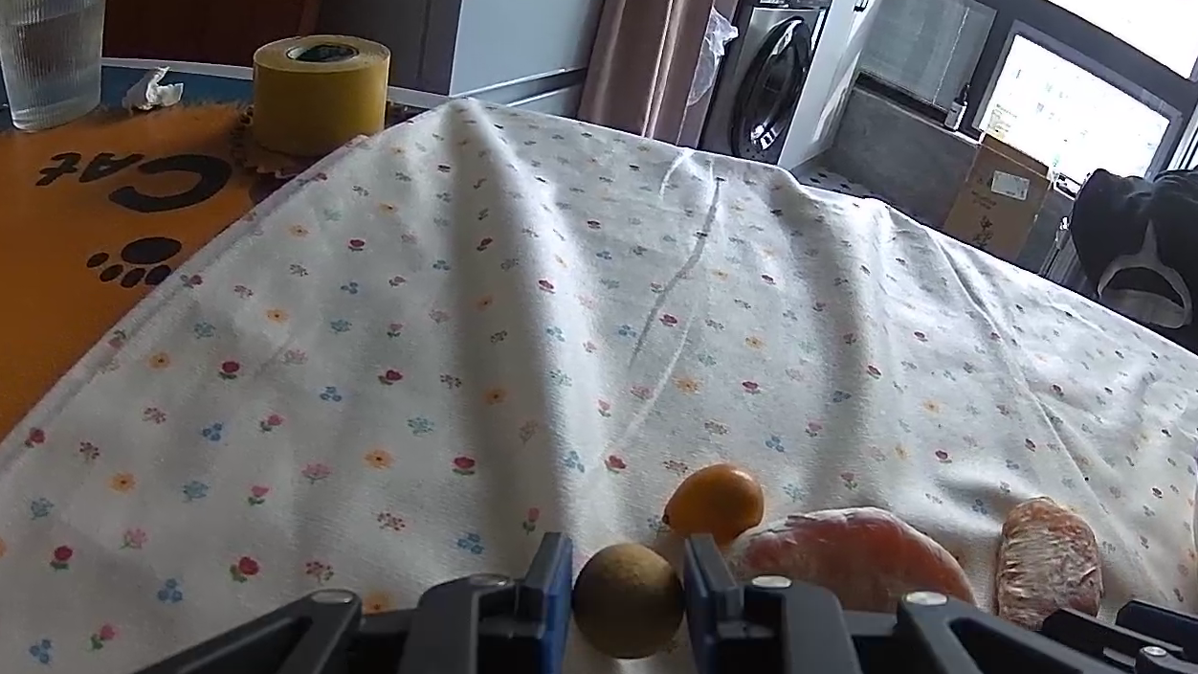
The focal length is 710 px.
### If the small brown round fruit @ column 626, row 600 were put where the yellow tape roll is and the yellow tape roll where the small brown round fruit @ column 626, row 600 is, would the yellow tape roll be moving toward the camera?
yes

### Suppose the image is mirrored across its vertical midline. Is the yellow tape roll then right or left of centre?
right

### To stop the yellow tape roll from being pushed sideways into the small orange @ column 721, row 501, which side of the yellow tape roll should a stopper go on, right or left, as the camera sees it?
right

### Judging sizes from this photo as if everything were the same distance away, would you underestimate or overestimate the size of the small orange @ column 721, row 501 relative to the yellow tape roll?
overestimate

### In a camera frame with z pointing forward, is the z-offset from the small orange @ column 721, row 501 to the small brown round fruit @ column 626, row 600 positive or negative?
negative

